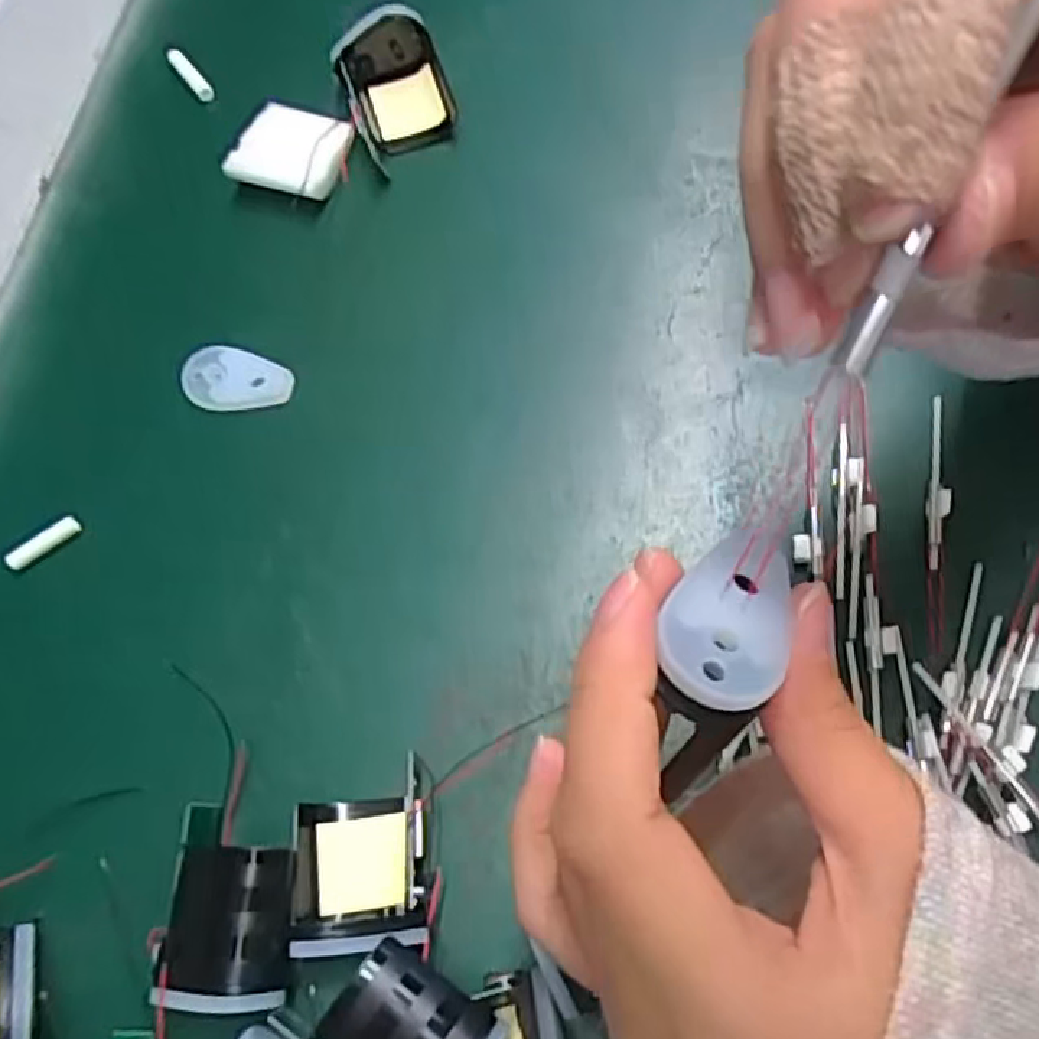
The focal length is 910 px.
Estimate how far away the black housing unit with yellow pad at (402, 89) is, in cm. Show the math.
Edge pixels: (373, 8), (426, 148)
True size ≈ 5.3 cm
Apparent size = √((426 − 373)² + (148 − 8)²) = 150 px
Distance = focal length × true size ÷ apparent size = 910 × 5.3 ÷ 150 = 32.2 cm
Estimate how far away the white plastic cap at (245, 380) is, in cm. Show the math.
Edge pixels: (179, 380), (295, 380)
True size ≈ 3.8 cm
Apparent size = 295 − 179 = 116 px
Distance = focal length × true size ÷ apparent size = 910 × 3.8 ÷ 116 = 29.8 cm
